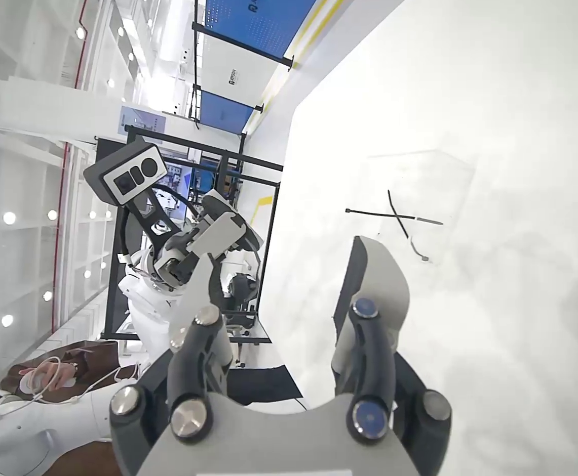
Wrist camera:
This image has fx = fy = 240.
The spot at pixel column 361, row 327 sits 7.3 cm from the camera.
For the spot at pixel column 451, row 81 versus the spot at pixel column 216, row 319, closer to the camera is the spot at pixel column 216, row 319.
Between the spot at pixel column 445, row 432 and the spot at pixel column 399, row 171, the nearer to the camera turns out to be the spot at pixel column 445, row 432.
